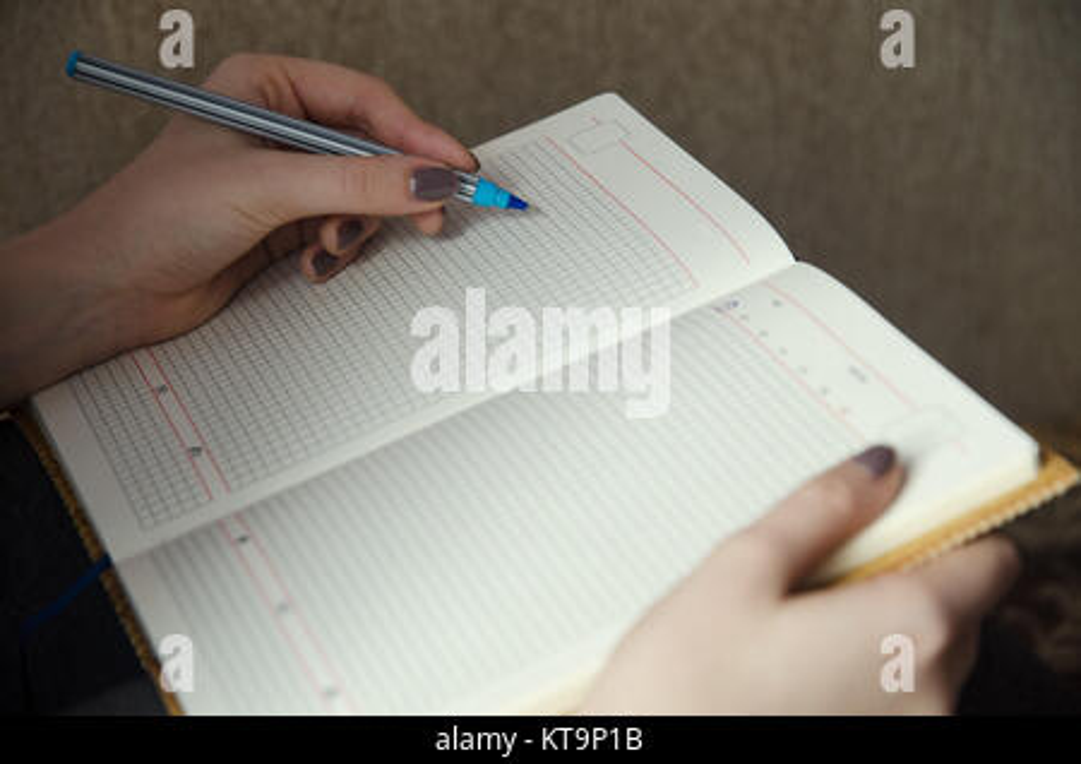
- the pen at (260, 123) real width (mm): 8
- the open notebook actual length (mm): 216
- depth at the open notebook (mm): 477
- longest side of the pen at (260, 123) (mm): 139
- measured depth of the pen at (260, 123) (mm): 549
